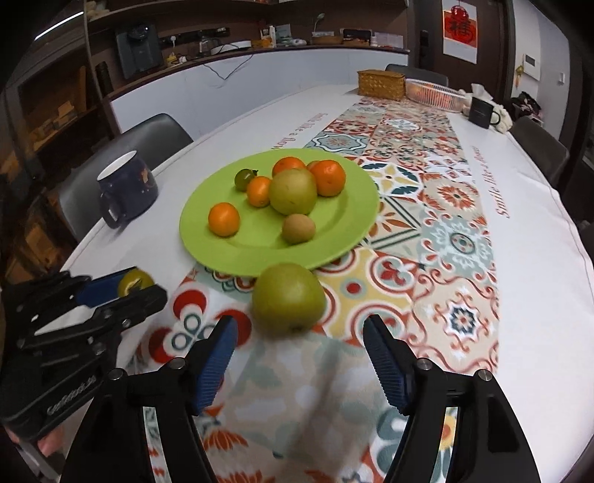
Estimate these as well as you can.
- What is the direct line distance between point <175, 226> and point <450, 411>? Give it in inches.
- 13.1 in
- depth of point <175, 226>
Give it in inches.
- 10.0 in
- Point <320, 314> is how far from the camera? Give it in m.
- 0.138 m
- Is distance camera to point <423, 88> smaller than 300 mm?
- no
